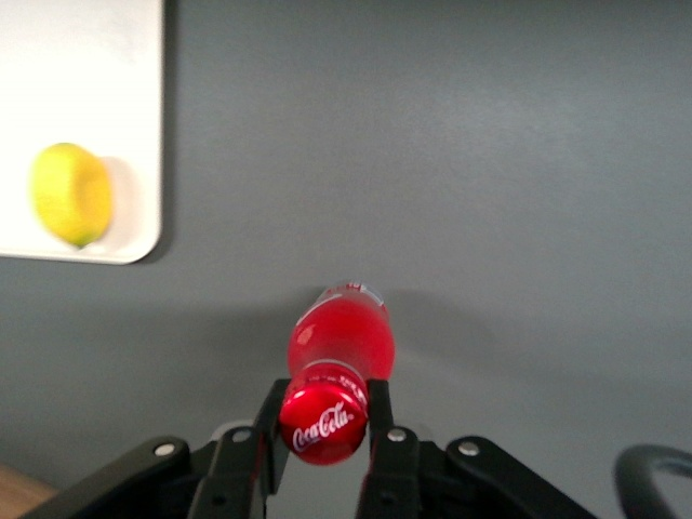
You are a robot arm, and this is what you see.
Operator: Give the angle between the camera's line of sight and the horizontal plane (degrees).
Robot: 83
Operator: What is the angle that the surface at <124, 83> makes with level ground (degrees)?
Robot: 1
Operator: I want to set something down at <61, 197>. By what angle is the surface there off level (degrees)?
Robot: 8
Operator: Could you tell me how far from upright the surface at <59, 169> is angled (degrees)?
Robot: 67
